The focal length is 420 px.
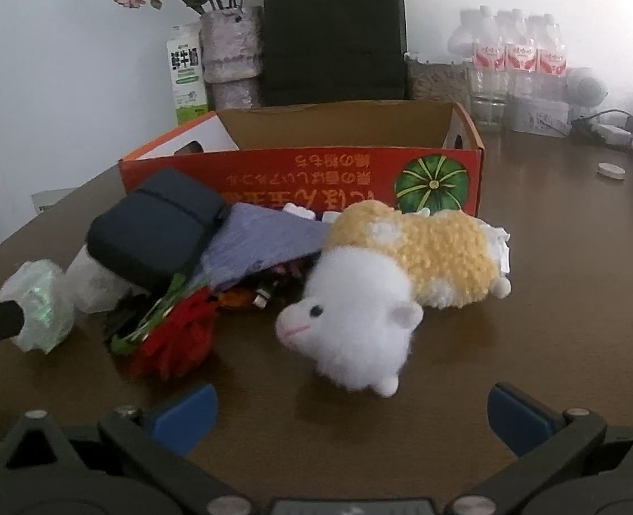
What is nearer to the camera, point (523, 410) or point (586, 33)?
point (523, 410)

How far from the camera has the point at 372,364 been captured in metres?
0.179

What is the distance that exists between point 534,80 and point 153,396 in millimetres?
782

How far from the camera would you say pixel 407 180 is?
322mm

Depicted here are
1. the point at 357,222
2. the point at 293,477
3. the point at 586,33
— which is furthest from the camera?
the point at 586,33

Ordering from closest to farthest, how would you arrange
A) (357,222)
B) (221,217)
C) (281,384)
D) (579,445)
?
1. (579,445)
2. (281,384)
3. (357,222)
4. (221,217)

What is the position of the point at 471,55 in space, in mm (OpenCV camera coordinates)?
(282, -387, 685)

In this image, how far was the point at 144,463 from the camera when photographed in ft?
0.212

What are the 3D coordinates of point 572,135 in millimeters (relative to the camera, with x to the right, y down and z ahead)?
(451, -229, 625)

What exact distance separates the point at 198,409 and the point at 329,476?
0.083m

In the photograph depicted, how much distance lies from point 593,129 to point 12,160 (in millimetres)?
1710

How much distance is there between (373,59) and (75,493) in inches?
29.29

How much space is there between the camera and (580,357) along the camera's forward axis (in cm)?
20.1

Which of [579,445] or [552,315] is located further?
[552,315]

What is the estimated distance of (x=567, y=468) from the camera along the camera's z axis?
6.0 centimetres

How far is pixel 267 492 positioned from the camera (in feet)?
0.516

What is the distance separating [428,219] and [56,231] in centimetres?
44.4

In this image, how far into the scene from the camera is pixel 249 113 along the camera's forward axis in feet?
1.817

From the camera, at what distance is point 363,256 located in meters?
0.213

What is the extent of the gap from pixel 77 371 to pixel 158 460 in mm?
212

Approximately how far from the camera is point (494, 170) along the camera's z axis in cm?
47.3

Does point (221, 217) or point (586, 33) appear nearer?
point (221, 217)

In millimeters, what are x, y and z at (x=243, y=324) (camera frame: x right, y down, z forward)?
(-46, 42, 258)
